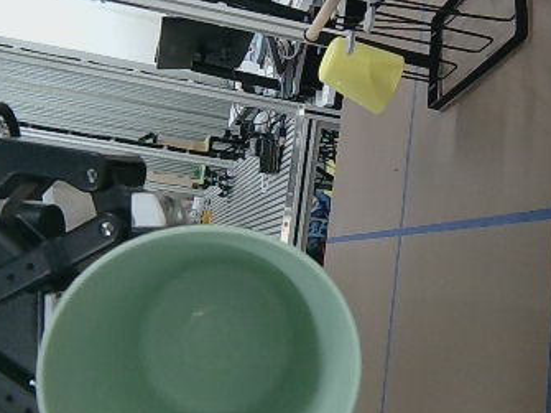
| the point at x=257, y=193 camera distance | 2.47 m. |
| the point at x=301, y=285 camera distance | 0.23 m. |
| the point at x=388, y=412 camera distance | 0.98 m. |
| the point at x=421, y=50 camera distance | 1.04 m. |
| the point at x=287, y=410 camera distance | 0.24 m. |
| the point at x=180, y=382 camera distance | 0.26 m. |
